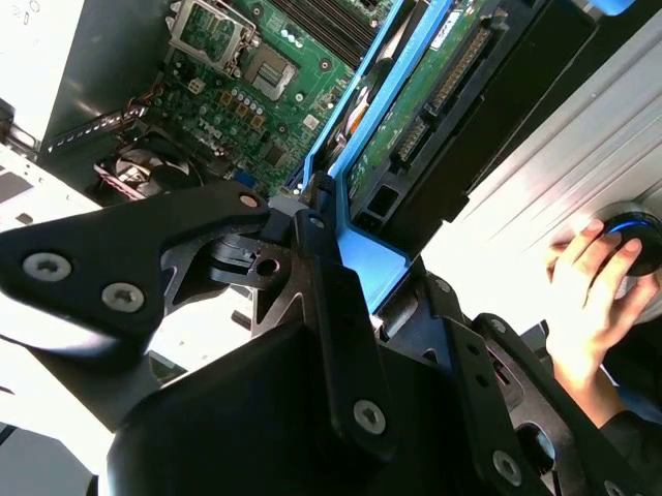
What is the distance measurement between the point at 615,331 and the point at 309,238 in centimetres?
47.0

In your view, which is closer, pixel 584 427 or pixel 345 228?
pixel 584 427

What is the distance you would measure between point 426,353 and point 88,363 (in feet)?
0.245

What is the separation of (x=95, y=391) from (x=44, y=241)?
0.092ft

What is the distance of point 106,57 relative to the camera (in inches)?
12.01

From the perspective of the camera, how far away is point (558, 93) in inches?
8.57

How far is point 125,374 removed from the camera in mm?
66

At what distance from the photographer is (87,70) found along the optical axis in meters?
0.293

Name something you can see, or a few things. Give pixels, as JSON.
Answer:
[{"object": "disk", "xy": [414, 93]}]

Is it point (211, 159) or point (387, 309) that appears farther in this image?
point (211, 159)

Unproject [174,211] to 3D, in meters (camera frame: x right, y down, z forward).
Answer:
(-0.036, -0.008, 0.094)

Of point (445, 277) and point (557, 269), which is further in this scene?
point (445, 277)

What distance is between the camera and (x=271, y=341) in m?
0.078

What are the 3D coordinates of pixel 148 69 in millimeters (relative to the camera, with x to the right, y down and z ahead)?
(-171, -166, 382)

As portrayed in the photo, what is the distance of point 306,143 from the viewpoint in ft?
1.374

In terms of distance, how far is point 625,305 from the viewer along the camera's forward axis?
43.8cm

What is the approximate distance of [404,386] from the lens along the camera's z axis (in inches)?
3.31

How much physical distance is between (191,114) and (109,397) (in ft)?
1.316
